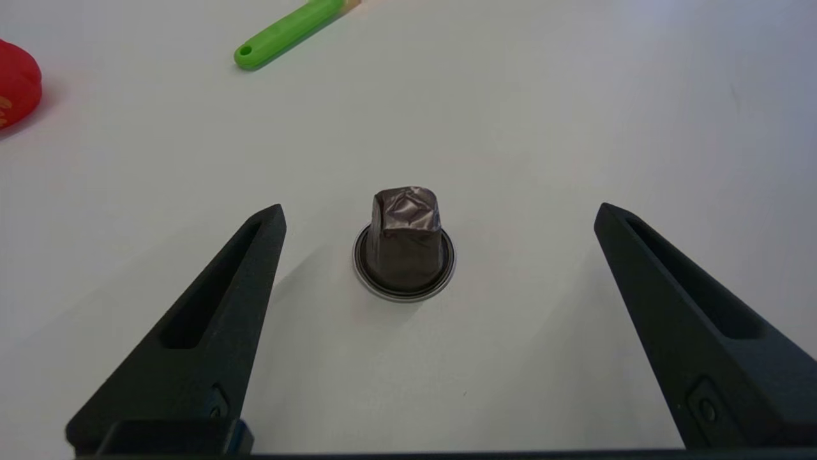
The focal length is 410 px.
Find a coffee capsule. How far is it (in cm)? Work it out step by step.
Pixel: (404, 250)
Edges: (398, 187), (408, 299)
Span in pixels = sqrt((408 - 398)**2 + (299 - 187)**2) = 112 px
True span ~ 3.8 cm
Depth = focal length * true span / span in pixels = 410 * 3.8 / 112 = 13.9 cm
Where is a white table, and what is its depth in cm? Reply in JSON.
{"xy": [574, 96], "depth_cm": 20.7}
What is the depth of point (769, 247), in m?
0.155
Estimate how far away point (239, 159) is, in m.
0.176
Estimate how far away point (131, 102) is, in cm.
19.7
